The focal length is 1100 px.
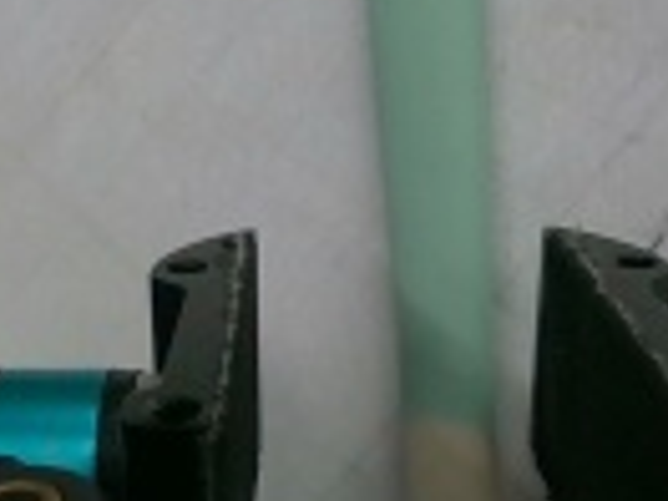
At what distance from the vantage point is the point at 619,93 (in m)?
0.12

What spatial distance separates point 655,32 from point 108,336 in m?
0.08

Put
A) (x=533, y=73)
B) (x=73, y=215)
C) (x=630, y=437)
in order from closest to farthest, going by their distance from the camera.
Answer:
(x=630, y=437) < (x=533, y=73) < (x=73, y=215)

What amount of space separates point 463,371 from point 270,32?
0.06 m

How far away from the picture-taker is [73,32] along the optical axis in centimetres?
17.2

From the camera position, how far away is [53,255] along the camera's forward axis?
152 millimetres

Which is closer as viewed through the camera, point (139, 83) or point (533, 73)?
point (533, 73)

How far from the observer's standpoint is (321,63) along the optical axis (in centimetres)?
14.6

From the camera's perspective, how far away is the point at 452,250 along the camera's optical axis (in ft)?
0.40

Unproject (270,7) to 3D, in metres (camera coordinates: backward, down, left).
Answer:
(-0.155, -0.034, 0.009)

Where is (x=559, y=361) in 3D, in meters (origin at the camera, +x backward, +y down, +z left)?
(-0.090, 0.009, -0.018)

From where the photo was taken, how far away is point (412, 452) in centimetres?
11.4

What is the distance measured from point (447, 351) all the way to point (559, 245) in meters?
0.03

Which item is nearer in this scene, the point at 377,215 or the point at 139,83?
the point at 377,215

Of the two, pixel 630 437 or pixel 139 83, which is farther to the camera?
pixel 139 83

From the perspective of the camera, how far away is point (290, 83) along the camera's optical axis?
147mm

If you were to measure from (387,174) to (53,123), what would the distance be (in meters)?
0.06

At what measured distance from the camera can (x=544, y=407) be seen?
96mm

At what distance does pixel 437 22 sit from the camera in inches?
5.34

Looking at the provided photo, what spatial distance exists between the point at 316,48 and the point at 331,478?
0.06 m

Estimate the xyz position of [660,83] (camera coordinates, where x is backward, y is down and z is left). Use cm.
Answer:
(-12.3, -1.8, -3.6)

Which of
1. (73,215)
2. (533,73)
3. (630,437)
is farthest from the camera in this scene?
(73,215)

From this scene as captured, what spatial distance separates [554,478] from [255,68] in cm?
7.6
